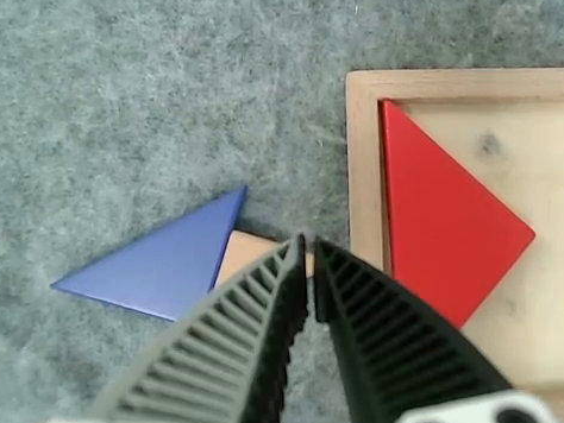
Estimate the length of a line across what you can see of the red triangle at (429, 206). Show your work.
True size ≈ 3.2 cm
Edge pixels: (390, 249), (464, 169)
Size in the image = √((464 - 390)² + (249 - 169)²) = 109 px
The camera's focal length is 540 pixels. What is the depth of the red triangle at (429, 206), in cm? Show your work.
Distance = focal length × true size / size in the image = 540 × 3.2 / 109 = 15.9 cm
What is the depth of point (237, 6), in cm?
16.3
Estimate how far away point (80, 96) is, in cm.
16.0
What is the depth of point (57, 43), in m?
0.160
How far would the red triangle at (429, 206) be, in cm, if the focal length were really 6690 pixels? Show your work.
Distance = focal length × true size / size in the image = 6690 × 3.2 / 109 = 196.4 cm
